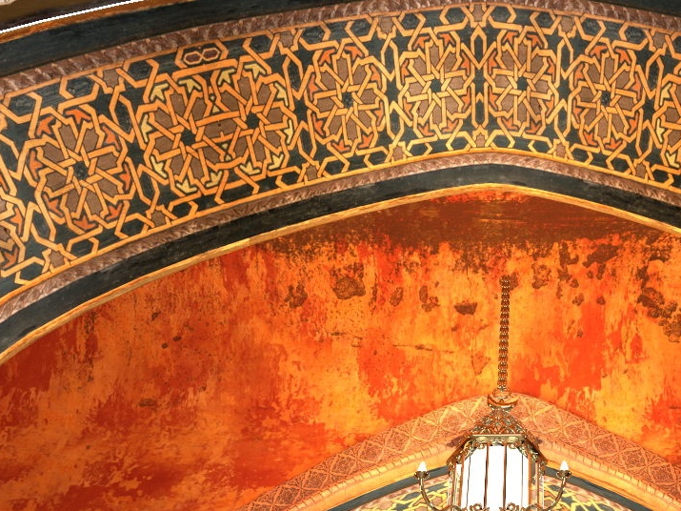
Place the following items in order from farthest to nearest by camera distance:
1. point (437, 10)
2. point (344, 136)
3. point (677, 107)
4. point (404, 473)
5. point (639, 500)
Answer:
1. point (404, 473)
2. point (639, 500)
3. point (344, 136)
4. point (437, 10)
5. point (677, 107)

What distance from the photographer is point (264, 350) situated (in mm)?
5742

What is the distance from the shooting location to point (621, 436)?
5.06 meters

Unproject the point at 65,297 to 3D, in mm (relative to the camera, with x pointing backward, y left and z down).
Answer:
(-3544, 1033, 170)

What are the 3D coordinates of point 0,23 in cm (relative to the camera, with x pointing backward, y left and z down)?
(-301, 107, -75)

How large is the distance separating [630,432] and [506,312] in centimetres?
123

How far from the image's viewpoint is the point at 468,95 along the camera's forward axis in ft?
11.9

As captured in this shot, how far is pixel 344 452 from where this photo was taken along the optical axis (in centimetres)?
534

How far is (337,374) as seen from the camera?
18.4ft

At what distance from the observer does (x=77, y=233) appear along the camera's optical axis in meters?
3.45

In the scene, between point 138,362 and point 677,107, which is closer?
point 677,107

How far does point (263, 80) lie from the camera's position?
3409mm

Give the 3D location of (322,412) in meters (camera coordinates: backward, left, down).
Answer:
(-5.54, 0.09, 1.04)

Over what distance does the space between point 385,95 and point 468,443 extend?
1714 millimetres

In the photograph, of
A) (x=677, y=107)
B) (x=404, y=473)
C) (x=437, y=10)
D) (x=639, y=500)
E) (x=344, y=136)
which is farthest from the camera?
(x=404, y=473)

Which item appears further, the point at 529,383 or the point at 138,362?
the point at 138,362

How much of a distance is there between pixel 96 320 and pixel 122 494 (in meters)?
1.20

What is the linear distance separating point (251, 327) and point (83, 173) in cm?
258

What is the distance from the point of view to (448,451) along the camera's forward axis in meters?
5.17

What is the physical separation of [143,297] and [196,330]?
408 millimetres

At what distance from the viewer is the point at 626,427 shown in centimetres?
507

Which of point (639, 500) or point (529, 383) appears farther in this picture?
point (529, 383)

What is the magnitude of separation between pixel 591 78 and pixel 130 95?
5.87ft
